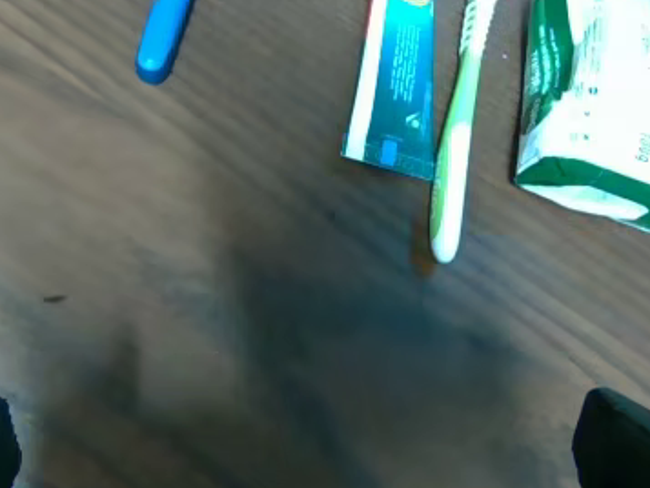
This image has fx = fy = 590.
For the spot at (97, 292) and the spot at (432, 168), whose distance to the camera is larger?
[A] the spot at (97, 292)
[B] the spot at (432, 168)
B
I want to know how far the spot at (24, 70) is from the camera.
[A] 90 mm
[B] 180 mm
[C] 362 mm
B
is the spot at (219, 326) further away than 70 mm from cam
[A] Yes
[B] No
A
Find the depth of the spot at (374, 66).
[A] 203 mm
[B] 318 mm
A
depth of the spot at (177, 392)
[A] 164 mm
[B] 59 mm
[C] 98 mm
A
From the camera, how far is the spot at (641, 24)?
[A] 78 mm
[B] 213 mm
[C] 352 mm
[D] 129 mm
B
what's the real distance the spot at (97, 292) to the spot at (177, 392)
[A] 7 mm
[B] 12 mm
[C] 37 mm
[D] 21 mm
C
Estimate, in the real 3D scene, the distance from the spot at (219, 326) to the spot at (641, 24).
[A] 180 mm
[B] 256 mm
A
